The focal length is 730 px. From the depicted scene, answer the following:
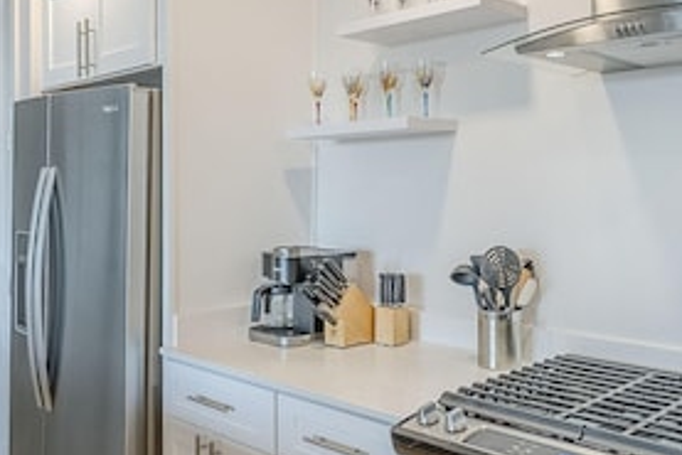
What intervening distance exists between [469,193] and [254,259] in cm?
89

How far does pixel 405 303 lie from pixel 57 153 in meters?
1.36

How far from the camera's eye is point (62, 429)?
9.23 feet

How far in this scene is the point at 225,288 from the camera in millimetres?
2716

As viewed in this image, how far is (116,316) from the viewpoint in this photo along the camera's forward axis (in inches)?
101

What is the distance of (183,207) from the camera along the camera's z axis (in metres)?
2.59

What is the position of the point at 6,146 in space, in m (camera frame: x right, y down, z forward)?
(-1.47, -0.38, 3.57)

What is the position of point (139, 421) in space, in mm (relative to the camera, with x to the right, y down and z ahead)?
(-632, 627, 2575)

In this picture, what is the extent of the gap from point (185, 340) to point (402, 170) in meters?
0.92

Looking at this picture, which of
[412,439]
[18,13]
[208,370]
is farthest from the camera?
[18,13]

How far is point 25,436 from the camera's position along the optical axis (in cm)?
306

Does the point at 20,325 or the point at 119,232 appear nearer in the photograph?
the point at 119,232

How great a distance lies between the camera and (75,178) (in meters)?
2.72

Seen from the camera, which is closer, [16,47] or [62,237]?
[62,237]

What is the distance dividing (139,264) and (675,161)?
172 cm

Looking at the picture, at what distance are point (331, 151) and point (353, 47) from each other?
405 millimetres

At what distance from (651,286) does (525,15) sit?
0.89m

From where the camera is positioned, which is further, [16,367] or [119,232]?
[16,367]

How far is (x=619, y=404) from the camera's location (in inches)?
60.9

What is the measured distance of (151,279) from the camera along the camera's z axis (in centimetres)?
258

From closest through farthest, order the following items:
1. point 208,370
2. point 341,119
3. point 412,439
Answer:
1. point 412,439
2. point 208,370
3. point 341,119

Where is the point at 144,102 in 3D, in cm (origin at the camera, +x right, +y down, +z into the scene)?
(-63, -42, 253)

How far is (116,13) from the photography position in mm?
2761
